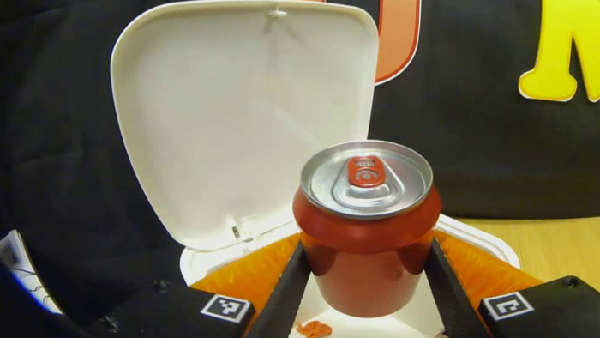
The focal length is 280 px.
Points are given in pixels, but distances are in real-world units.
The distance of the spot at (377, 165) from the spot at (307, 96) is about 95 mm.
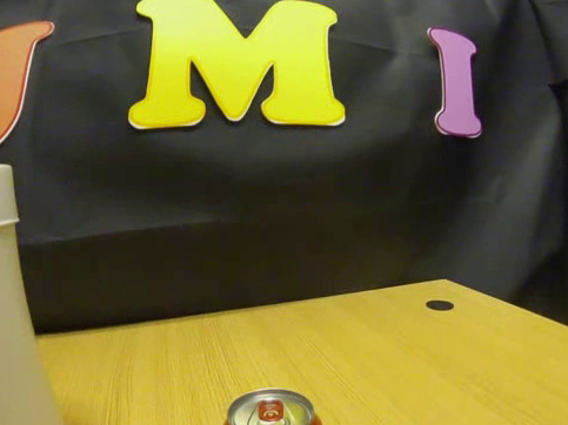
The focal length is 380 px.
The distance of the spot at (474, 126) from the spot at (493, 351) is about 532 mm.
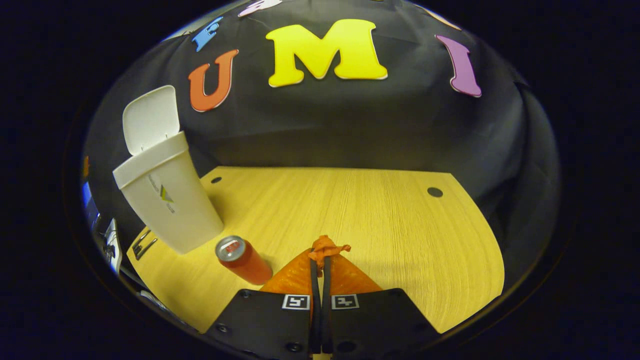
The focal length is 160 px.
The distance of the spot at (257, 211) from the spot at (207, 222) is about 147 mm.
